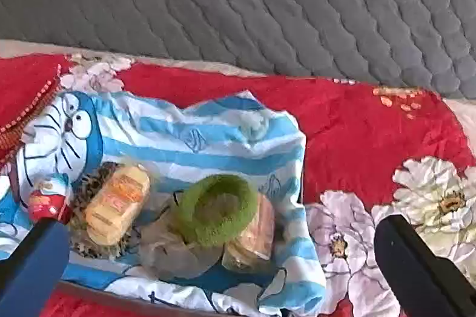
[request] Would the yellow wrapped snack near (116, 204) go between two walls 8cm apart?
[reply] yes
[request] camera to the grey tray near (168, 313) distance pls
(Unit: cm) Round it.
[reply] 27cm
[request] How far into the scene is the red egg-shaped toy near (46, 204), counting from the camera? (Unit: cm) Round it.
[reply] 32cm
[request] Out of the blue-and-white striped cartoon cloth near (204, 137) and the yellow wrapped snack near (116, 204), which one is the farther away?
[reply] the blue-and-white striped cartoon cloth
